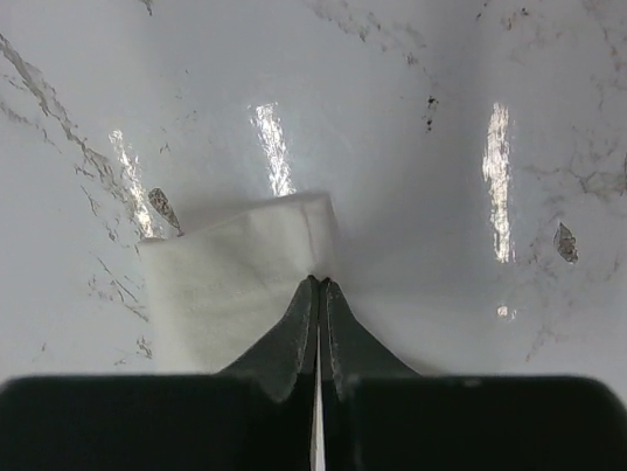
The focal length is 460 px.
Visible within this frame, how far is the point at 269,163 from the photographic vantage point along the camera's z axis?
0.463ft

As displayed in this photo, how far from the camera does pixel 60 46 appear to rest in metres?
0.14

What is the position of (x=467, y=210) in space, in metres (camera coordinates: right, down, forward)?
(0.045, -0.007, 0.133)

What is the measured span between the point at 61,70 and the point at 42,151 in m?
0.03

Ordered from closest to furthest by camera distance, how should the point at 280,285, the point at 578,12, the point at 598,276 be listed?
the point at 578,12
the point at 598,276
the point at 280,285

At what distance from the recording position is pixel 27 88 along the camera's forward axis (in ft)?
0.49

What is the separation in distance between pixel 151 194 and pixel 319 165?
60mm

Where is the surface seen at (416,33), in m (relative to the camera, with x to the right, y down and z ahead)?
(0.027, -0.052, 0.116)

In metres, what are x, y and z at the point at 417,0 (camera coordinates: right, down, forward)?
(0.026, -0.059, 0.113)

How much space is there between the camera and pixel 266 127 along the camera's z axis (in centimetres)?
13.7

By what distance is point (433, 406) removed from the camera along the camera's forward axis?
33 millimetres

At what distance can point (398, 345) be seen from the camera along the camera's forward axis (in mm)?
158

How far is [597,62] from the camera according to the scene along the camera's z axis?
0.11 m

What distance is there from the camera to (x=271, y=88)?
0.431 ft

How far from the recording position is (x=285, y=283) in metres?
0.15

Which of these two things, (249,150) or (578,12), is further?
(249,150)

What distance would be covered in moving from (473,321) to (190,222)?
10.0 cm

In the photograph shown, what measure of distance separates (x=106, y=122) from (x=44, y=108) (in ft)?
0.07

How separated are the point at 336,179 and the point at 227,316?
0.07m

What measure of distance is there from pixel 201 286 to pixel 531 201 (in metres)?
0.11

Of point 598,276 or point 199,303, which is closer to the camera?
point 598,276

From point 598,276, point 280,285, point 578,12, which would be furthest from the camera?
point 280,285

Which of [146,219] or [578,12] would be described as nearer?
[578,12]
